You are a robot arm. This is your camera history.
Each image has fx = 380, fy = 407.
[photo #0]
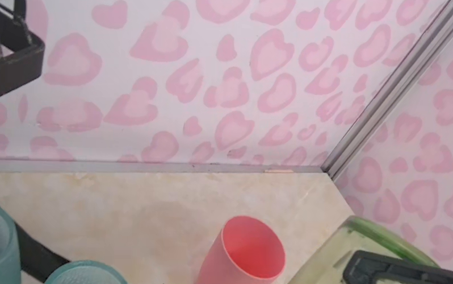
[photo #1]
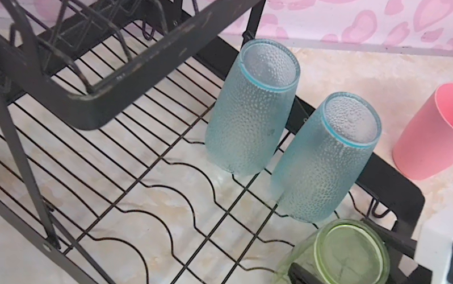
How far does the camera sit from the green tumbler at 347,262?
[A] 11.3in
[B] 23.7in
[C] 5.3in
[A]
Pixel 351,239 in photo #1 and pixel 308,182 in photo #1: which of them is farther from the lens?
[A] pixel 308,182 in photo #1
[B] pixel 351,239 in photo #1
[A]
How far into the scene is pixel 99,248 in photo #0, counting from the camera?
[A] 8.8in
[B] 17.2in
[B]
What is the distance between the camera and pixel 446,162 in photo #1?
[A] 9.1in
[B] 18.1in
[B]
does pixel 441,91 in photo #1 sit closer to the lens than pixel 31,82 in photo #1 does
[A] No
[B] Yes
[A]
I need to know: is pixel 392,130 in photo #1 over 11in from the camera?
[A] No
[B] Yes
[B]
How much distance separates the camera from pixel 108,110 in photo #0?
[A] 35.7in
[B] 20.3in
[B]
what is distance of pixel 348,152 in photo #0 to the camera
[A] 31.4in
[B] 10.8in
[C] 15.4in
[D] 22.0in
[A]
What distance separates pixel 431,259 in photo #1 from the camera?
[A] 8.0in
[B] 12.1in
[A]
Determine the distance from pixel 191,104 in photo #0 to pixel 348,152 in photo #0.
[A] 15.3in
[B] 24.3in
[A]
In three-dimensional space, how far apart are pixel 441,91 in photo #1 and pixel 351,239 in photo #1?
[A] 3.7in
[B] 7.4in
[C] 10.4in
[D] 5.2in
[C]
